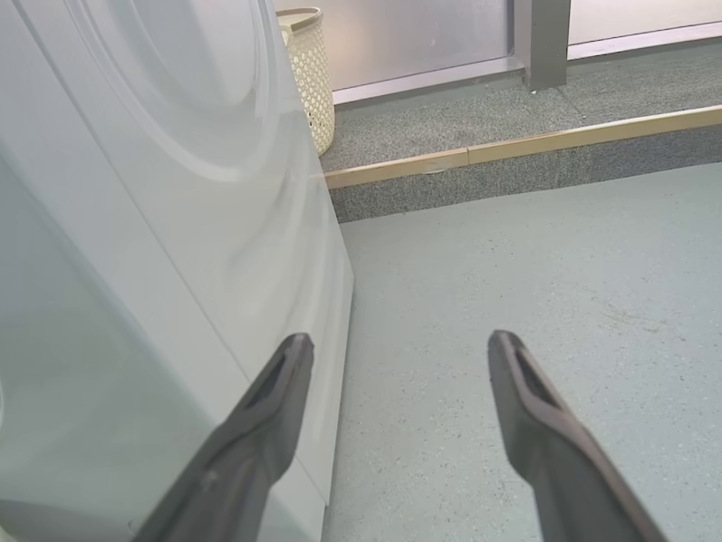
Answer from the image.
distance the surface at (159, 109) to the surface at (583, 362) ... 23.3 in
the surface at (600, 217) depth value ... 33.2 in
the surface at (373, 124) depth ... 43.6 in
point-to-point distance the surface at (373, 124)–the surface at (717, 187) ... 30.1 in
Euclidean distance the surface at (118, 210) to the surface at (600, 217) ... 33.3 in
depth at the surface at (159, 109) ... 12.1 in
